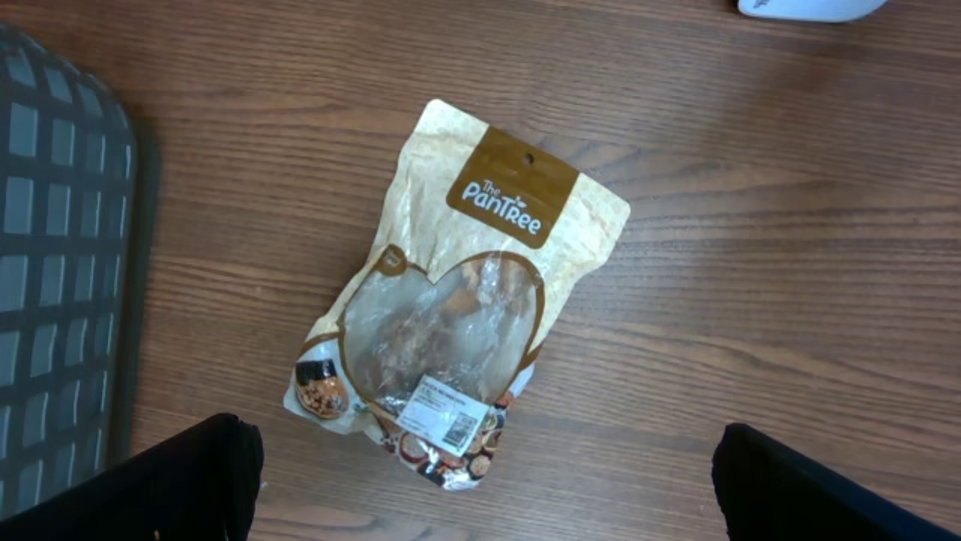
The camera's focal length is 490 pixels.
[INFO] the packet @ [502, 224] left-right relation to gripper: right
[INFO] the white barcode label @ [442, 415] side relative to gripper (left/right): left
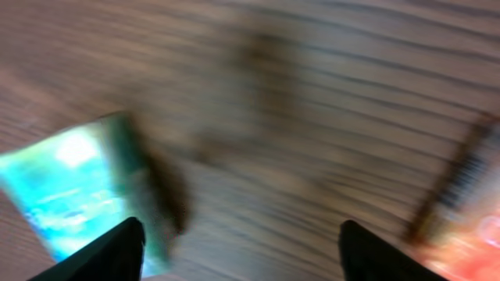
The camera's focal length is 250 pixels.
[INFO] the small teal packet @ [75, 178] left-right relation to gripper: left
